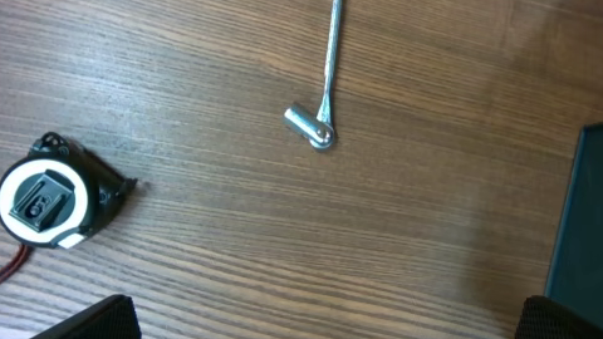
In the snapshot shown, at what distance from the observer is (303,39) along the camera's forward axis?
0.27 m

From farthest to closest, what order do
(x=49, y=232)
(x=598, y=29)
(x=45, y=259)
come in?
(x=598, y=29)
(x=45, y=259)
(x=49, y=232)

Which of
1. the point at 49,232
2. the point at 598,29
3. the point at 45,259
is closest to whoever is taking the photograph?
the point at 49,232

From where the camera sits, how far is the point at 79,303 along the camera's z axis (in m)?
0.26

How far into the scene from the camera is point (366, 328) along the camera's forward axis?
274mm

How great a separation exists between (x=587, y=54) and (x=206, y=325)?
33.2 cm

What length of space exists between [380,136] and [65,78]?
20.4 cm

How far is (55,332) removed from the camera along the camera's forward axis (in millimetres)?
75

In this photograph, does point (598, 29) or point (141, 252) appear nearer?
point (141, 252)

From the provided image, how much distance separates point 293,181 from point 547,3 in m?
0.23

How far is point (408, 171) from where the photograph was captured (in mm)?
277

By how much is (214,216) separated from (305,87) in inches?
4.10

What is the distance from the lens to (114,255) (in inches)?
10.44

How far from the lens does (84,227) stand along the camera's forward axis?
0.765 feet

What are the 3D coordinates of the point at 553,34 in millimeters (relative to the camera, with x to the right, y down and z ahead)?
(185, -100, 285)

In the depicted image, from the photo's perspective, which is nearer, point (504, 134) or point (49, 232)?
point (49, 232)

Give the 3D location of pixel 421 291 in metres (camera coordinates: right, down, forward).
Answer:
(0.083, 0.085, 0.276)

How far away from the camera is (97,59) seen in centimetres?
26.6

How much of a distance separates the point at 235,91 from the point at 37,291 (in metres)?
0.17

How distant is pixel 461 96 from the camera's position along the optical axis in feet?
0.92

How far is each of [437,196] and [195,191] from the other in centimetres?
16.3

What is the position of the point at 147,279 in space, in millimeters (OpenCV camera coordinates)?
(-97, 70, 266)
